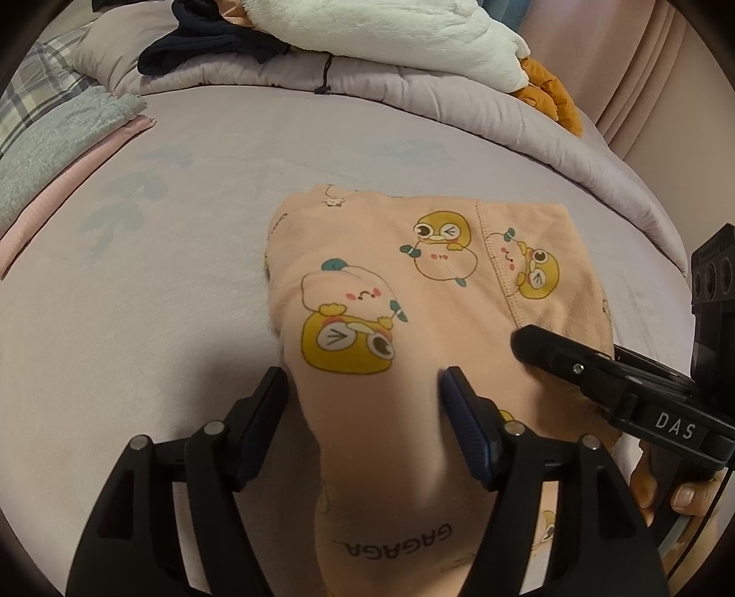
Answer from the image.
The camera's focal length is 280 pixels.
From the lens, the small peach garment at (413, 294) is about 0.121 m away.
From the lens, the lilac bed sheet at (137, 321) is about 0.101 m away.
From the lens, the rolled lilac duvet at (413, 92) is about 0.303 m away.
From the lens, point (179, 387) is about 0.092 m away.
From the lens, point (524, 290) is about 0.142 m away.
